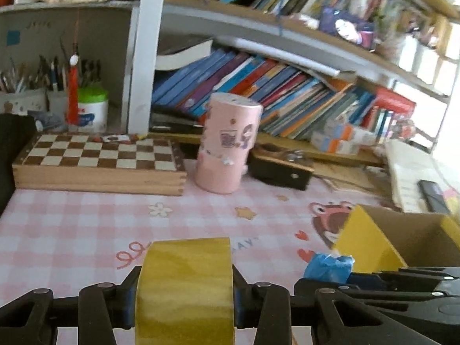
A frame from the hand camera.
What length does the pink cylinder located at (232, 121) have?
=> Estimated 17.1 cm.
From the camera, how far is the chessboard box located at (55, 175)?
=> It's roughly 43.3 cm from the lens.
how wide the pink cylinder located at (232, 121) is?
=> My estimate is 8.4 cm.
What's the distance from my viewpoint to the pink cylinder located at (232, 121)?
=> Estimated at 44.9 cm.
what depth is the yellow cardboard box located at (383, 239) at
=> 27.3 cm, roughly.
